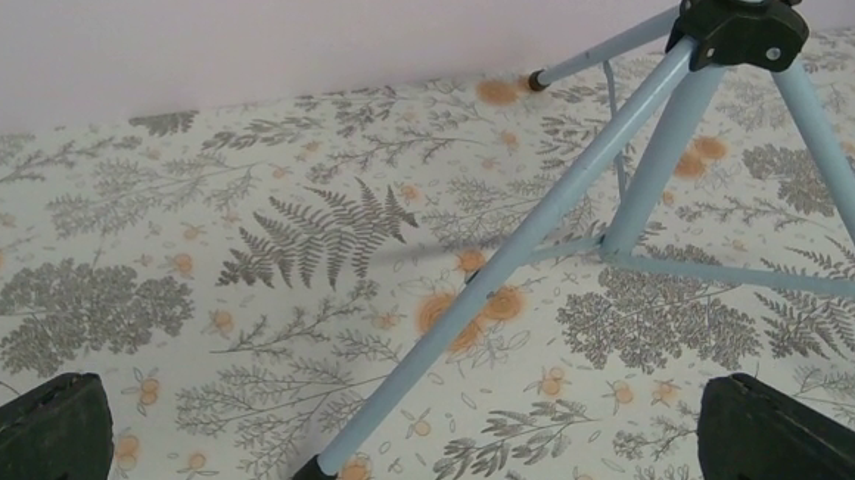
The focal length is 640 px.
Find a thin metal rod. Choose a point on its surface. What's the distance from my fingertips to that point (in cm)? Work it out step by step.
Where the fingertips would meet: at (407, 408), depth ≈ 9.5 cm
Thin metal rod: at (667, 75), depth ≈ 29.4 cm
Ahead = object depth − fingertip depth = 29.4 − 9.5 = 19.9 cm
Right of the fingertips ≈ 12.4 cm
Down from the fingertips ≈ -8.2 cm
Total distance = √(ahead² + right² + down²) = √(19.9² + 12.4² + (-8.2)²) = 24.8 cm
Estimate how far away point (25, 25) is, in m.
0.475
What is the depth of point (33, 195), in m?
0.491
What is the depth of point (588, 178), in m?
0.304
